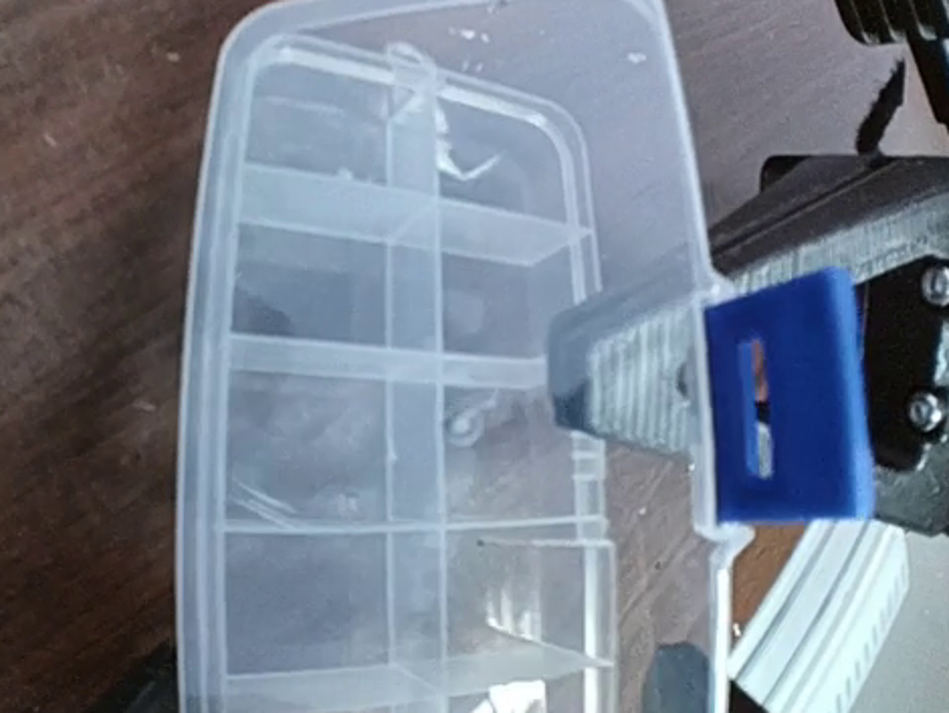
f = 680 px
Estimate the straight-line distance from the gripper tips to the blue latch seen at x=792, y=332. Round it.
0.07 metres.
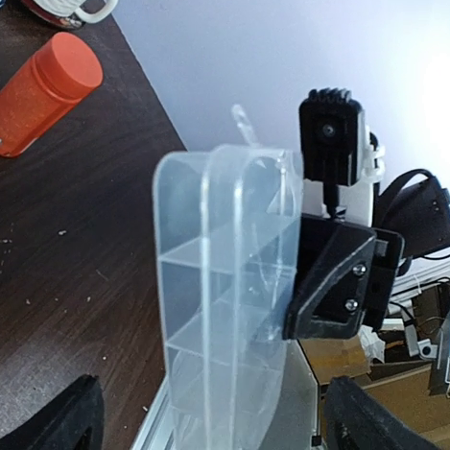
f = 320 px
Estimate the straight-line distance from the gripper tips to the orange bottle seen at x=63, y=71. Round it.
0.20 metres.
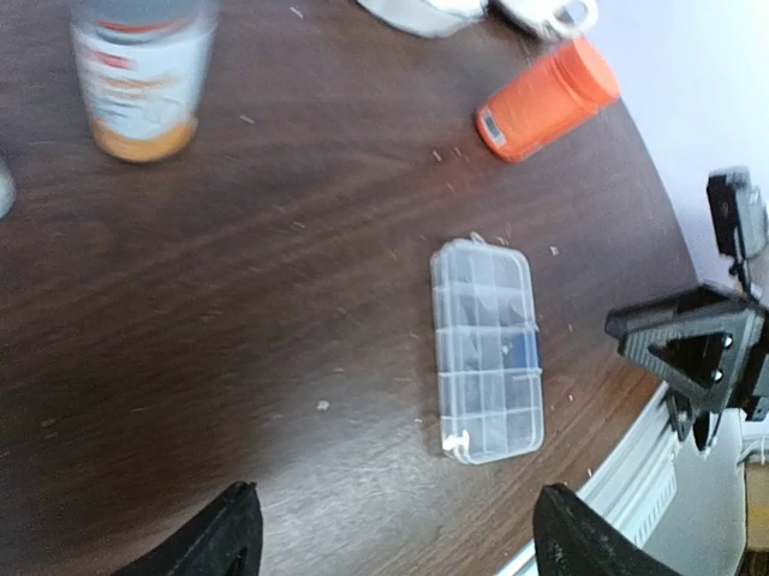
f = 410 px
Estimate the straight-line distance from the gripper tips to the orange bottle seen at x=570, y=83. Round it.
0.26 metres.
